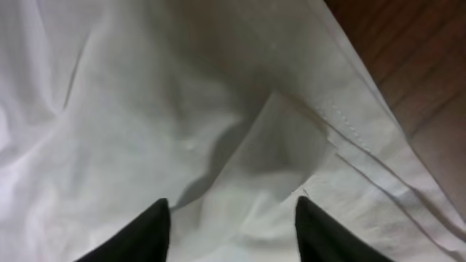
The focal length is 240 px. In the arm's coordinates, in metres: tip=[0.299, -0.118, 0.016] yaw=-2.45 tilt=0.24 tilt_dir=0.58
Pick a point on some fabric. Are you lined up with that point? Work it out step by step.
Fabric: pixel (199, 102)
Going straight down, the gripper lands at: (243, 179)
Error right in the image ≈ -0.021 m
Error up in the image ≈ 0.038 m
Image right, in the arm's axes = (cos(yaw), sin(yaw)) = (cos(-2.45), sin(-2.45)) = (-0.770, -0.638)
Image up, in the arm's axes = (-sin(yaw), cos(yaw)) = (0.638, -0.770)
Move = error right × image right + error up × image up = -0.021 × (-0.770, -0.638) + 0.038 × (0.638, -0.770) = (0.040, -0.016) m
Goal = tip + move = (0.299, -0.118) + (0.040, -0.016) = (0.339, -0.134) m
Distance to move = √(0.040² + (-0.016)²) = 0.043 m
Lined up (within 0.02 m)? 0.043 ≥ 0.02, so no
